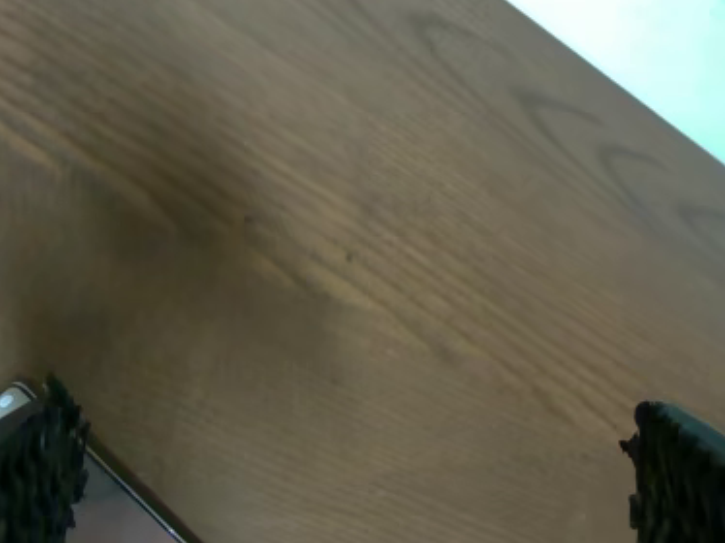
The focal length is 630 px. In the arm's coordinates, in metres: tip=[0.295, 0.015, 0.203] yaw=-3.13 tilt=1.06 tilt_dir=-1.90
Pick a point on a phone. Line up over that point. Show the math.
Phone: pixel (128, 530)
Spot straight below the gripper: (96, 512)
Gap right in the image ≈ 0.014 m
Gap up in the image ≈ -0.006 m
Image right, in the arm's axes = (cos(yaw), sin(yaw)) = (cos(-3.13), sin(-3.13)) = (-1.000, -0.012)
Image up, in the arm's axes = (-sin(yaw), cos(yaw)) = (0.012, -1.000)
Move = gap right × image right + gap up × image up = 0.014 × (-1.000, -0.012) + (-0.006) × (0.012, -1.000) = (-0.014, 0.006) m
New position = tip + move = (0.295, 0.015) + (-0.014, 0.006) = (0.281, 0.021) m
Length of the move = √((-0.014)² + 0.006²) = 0.015 m
Lined up before moving (within 0.02 m)? 0.015 < 0.02, so yes
